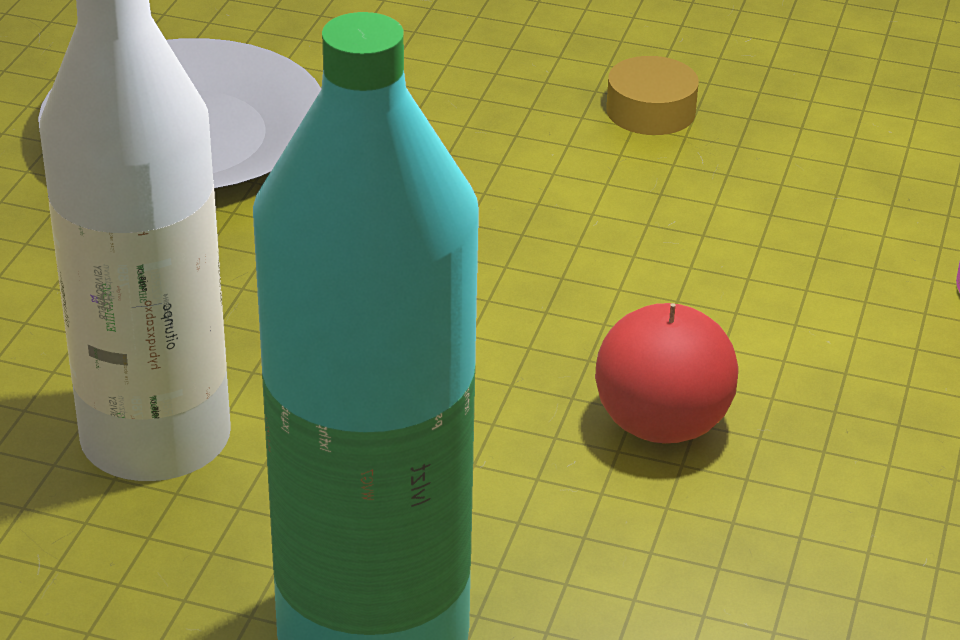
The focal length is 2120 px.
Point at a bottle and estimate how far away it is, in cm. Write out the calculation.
Location: (368, 356)
Endpoints: (259, 325), (475, 325)
Span in pixels = 475 - 259 = 216 px
Actual span ≈ 8.6 cm
Distance from the camera = focal length · actual span / span in pixels = 2120 · 8.6 / 216 = 84.4 cm
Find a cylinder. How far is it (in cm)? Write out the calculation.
Location: (652, 95)
Endpoints: (607, 92), (696, 98)
Span in pixels = √((696 - 607)² + (98 - 92)²) = 89 px
Actual span ≈ 5.4 cm
Distance from the camera = focal length · actual span / span in pixels = 2120 · 5.4 / 89 = 128.6 cm
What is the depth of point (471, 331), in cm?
84.8
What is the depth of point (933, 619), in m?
0.978
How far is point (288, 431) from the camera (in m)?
0.856
